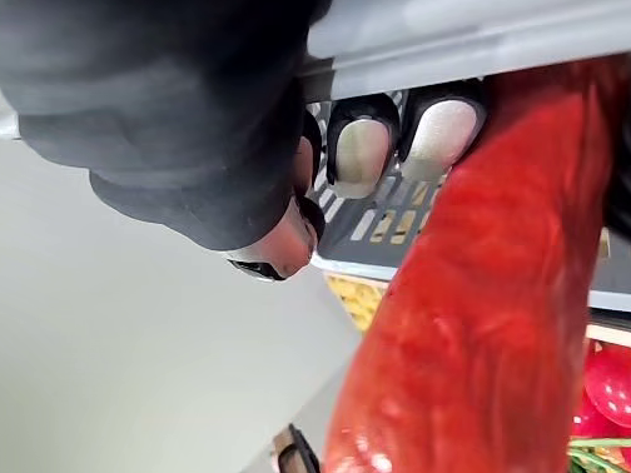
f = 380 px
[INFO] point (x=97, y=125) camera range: 58 millimeters
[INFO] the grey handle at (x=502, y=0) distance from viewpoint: 55 millimeters
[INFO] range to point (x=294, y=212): 96 millimeters
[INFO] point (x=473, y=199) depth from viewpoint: 90 millimeters
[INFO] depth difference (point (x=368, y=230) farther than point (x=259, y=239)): 212 millimeters
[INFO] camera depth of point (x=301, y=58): 72 millimeters
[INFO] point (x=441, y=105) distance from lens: 80 millimeters
